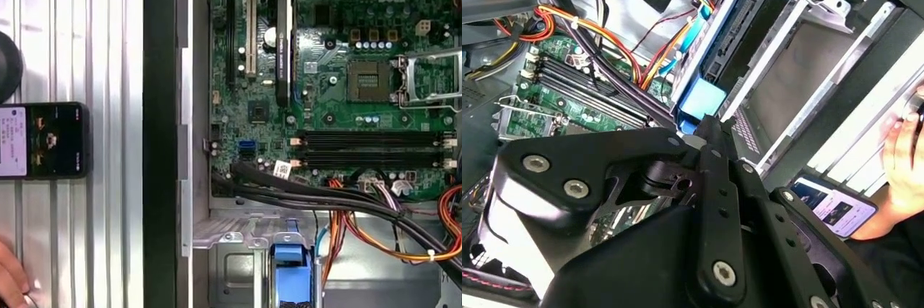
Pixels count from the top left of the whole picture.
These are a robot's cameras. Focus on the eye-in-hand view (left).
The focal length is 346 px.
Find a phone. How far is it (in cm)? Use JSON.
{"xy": [40, 141], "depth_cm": 35.8}
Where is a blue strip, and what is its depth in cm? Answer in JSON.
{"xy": [289, 271], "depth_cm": 20.8}
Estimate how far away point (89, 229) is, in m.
0.37
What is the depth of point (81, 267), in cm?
37.2
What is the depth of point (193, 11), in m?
0.20
